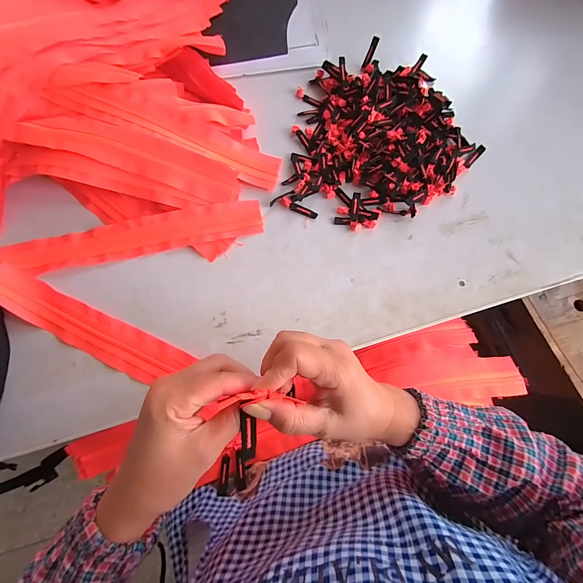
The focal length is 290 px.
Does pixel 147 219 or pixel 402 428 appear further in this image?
pixel 147 219

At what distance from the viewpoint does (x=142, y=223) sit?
476mm

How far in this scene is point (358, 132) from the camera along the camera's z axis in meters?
0.485

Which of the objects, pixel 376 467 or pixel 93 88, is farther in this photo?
pixel 93 88

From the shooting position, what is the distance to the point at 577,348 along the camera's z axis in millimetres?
582

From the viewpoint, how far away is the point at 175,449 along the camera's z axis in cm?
19.3

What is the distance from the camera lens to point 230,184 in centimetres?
47.3

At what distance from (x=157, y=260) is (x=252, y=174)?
0.205 metres

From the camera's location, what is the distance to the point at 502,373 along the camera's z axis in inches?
17.61

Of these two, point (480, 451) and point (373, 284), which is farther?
point (373, 284)

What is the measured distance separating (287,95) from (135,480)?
1.967ft

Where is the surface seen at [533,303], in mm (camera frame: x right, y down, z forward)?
(501, 25, 607)

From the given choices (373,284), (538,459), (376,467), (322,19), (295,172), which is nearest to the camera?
(538,459)

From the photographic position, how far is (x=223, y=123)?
1.581 ft

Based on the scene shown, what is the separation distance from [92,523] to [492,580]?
25.8 centimetres

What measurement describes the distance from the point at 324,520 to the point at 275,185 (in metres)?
0.443

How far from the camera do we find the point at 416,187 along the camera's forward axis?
461 millimetres

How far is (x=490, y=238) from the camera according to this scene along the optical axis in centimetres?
44.7

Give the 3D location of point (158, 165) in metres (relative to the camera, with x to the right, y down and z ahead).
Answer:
(-0.201, -0.191, 0.444)

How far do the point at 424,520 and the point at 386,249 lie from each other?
33.4cm

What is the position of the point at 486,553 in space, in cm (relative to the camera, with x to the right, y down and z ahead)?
(12.7, 17.1, 19.1)

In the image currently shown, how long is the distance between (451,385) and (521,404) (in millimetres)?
906

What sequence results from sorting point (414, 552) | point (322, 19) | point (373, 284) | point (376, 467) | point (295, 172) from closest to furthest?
1. point (414, 552)
2. point (376, 467)
3. point (373, 284)
4. point (295, 172)
5. point (322, 19)
